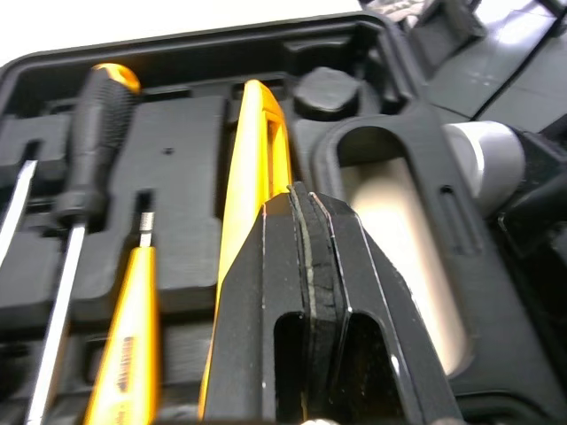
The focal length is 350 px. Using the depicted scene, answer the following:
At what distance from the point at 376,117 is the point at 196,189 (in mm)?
71

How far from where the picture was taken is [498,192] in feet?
0.874

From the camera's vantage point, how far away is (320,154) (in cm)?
12.4

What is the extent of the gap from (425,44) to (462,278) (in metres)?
0.100

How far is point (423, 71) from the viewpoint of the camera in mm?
141

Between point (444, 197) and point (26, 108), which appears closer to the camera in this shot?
point (444, 197)

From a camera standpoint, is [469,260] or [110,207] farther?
[110,207]

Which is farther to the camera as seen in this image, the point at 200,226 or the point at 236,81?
the point at 236,81

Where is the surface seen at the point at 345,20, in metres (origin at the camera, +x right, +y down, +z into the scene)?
(0.029, -0.086, 0.156)

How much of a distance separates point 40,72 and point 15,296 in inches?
4.50

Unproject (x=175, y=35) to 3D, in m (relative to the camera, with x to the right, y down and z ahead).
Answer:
(-0.050, -0.083, 0.162)

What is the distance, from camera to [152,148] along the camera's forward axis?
0.456ft

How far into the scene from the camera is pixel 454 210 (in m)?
0.109

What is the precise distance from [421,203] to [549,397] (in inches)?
2.32

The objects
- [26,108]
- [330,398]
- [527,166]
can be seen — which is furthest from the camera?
[527,166]

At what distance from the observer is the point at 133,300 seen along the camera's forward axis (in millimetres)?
108

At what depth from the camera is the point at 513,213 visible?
0.853 ft

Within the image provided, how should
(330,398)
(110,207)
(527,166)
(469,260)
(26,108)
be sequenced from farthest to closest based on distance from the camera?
(527,166)
(26,108)
(110,207)
(469,260)
(330,398)

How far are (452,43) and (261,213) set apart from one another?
0.119m

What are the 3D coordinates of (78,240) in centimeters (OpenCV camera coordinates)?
(-7.2, 1.0, 12.2)

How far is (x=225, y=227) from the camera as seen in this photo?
0.102 m

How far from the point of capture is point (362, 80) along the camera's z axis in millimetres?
164
